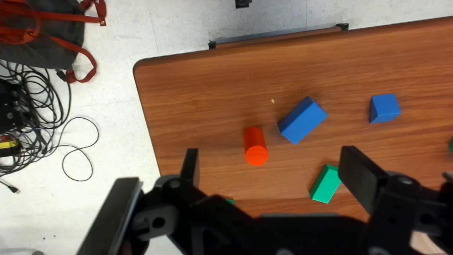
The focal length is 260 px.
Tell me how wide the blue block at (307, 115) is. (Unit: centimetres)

approximately 4 centimetres

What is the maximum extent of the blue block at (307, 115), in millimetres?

approximately 60 millimetres

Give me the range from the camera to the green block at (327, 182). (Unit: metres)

approximately 0.40 metres

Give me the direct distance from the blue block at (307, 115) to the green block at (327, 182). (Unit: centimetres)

approximately 13 centimetres

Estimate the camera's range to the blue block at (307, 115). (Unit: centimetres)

approximately 35 centimetres

